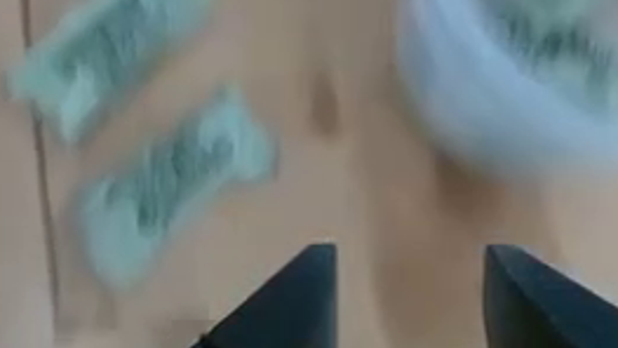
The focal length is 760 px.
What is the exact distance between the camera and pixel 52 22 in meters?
0.227

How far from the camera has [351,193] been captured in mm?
225

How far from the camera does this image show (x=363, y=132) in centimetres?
23.0

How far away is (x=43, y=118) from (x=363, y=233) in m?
0.096

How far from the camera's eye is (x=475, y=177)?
230mm

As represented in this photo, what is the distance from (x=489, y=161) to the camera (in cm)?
22.4

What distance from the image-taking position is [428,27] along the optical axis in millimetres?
178

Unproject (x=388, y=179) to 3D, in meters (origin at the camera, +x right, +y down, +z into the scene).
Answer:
(0.024, 0.002, 0.228)

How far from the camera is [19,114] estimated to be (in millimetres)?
220

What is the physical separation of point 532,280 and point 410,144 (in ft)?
0.454

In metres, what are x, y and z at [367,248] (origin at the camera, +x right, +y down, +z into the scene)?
(0.017, 0.021, 0.222)

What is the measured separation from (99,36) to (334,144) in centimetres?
7.4

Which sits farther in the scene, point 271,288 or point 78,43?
point 78,43

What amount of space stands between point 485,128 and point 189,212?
84 millimetres

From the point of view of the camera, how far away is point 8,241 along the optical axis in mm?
212

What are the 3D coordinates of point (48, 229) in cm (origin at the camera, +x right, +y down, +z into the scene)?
(-7.1, 1.5, 21.4)

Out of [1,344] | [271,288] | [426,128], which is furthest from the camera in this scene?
[426,128]

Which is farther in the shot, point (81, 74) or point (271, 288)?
point (81, 74)

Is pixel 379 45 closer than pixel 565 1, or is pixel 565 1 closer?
pixel 565 1

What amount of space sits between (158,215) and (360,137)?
0.063m

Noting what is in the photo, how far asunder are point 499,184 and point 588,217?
3.0 cm

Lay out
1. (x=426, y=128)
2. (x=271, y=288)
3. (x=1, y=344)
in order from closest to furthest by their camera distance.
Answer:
(x=271, y=288), (x=1, y=344), (x=426, y=128)

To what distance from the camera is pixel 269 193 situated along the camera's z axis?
0.730 feet
